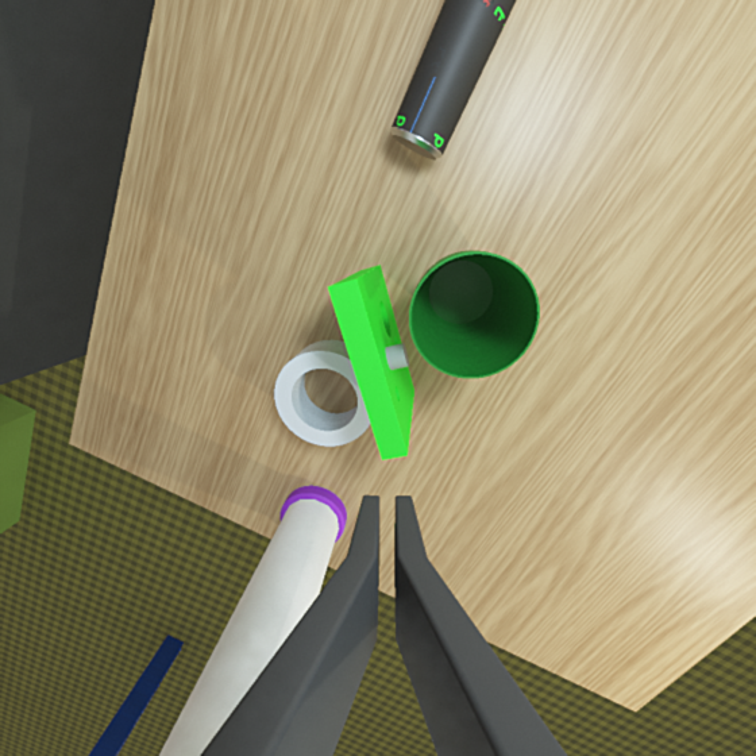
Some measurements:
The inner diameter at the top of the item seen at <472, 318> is 9.3cm.
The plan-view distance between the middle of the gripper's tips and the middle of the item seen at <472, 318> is 4.8cm.
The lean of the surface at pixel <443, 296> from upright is 90 deg.
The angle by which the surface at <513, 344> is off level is 89 deg.
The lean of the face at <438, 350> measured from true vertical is 3 deg.
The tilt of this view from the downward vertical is 21 deg.
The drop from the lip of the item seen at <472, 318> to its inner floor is 13.9cm.
